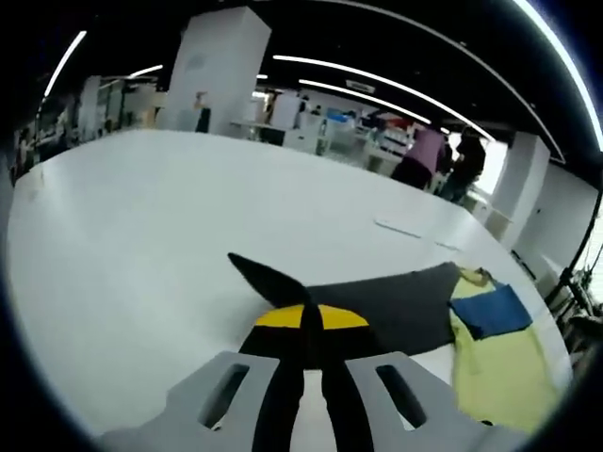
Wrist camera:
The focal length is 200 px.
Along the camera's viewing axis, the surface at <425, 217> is 0.58 m out.
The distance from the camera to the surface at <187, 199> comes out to 0.33 m.
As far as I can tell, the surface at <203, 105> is 1.87 m from the camera.
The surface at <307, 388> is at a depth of 0.12 m.
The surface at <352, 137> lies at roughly 2.08 m from the camera.
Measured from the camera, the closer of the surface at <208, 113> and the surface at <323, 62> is the surface at <208, 113>.
